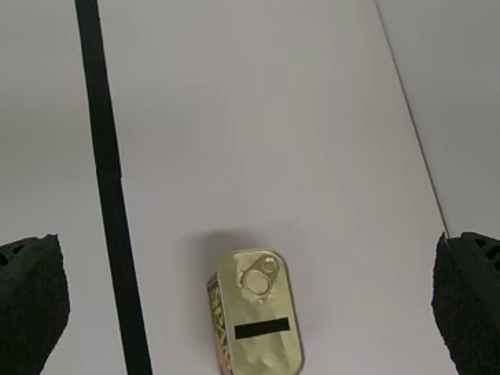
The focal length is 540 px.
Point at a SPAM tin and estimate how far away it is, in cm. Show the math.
Pixel: (257, 352)
Edges: (213, 325), (294, 310)
Apparent span = sqrt((294 - 213)^2 + (325 - 310)^2) = 82 px
Real span: about 6.2 cm
Depth = focal length * real span / apparent span = 540 * 6.2 / 82 = 40.8 cm
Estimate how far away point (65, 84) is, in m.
0.454
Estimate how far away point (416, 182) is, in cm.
54.5
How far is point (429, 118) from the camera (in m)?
0.547
